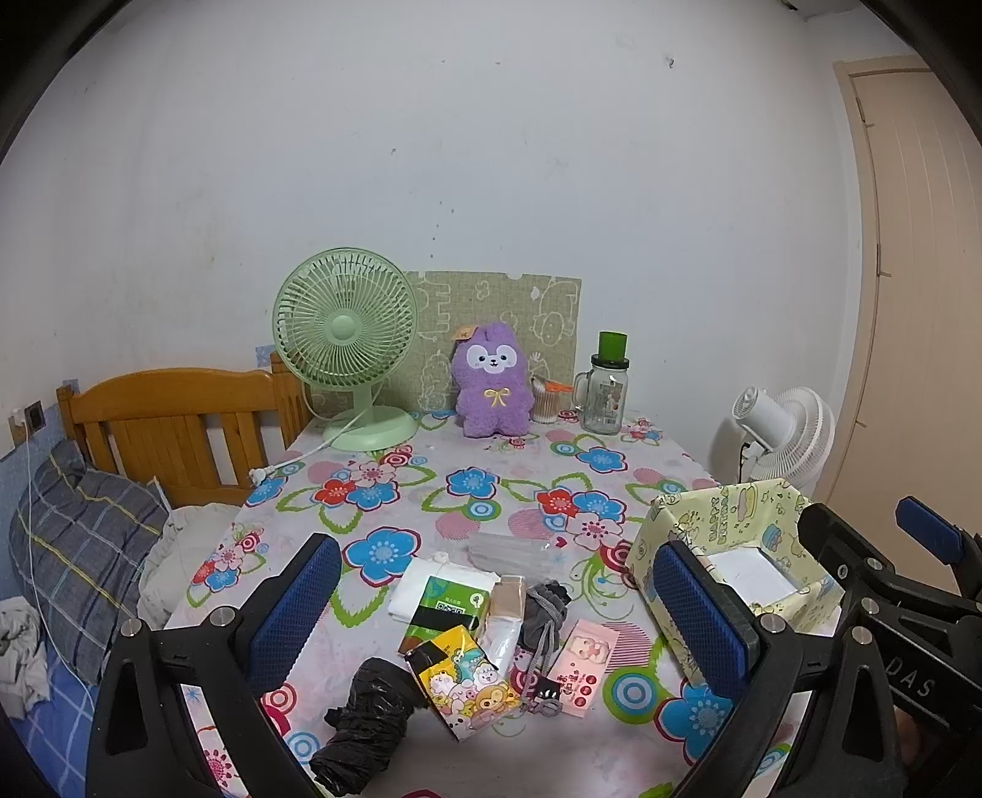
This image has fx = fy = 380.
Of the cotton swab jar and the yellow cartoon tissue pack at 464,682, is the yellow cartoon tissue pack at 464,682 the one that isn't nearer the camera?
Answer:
no
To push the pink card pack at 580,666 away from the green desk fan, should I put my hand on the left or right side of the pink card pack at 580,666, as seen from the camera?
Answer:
left
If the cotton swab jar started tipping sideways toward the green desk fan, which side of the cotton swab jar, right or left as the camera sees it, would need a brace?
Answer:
left
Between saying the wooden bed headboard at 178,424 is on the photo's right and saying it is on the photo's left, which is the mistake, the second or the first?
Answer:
the first
